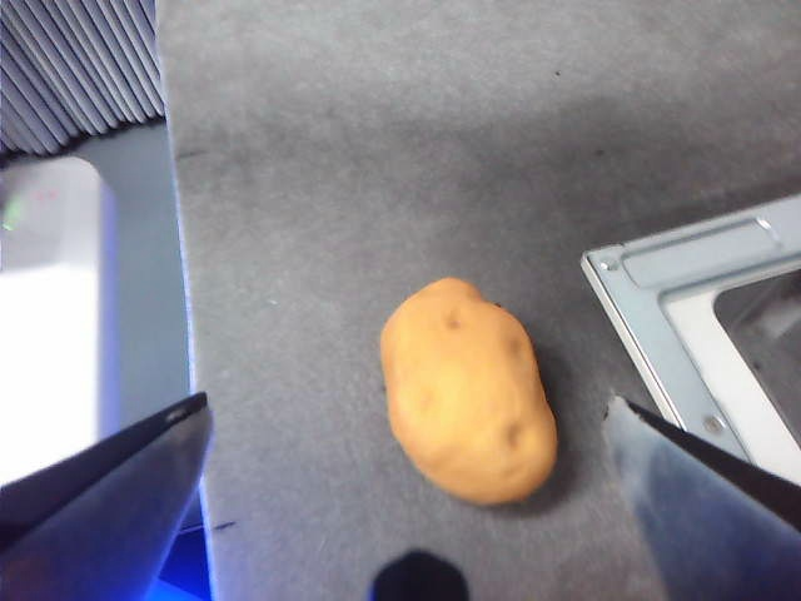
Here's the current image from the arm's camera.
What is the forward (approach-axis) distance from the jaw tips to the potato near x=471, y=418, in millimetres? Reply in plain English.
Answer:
Along where the gripper points, the separation between its tips and the potato near x=471, y=418 is 59 mm.
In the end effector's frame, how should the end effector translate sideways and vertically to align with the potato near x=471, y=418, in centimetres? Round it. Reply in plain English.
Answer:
To center the potato near x=471, y=418 on the tool axis, the gripper moves 2 cm to the right and 4 cm down.
